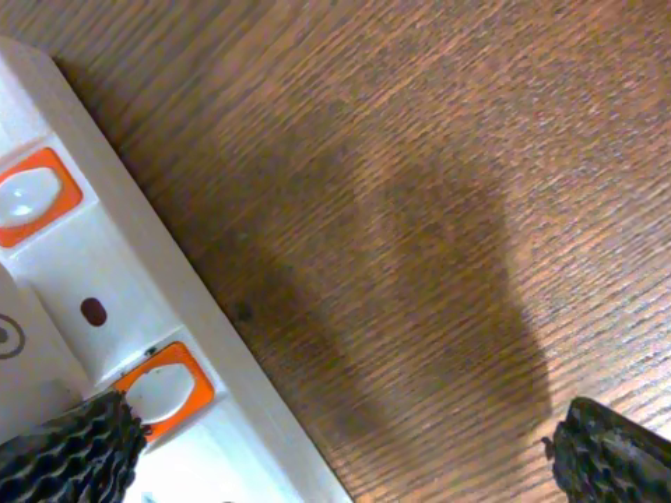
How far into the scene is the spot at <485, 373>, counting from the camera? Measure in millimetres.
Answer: 109 mm
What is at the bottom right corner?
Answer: It is a dark, textured gripper finger.
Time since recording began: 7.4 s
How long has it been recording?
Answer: 7.4 s
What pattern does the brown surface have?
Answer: It has a streaky wood-grain pattern running diagonally.
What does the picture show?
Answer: A close-up of a white device with orange-framed pale ovals, resting on a brown wood-grain surface between two dark gripper fingertips.
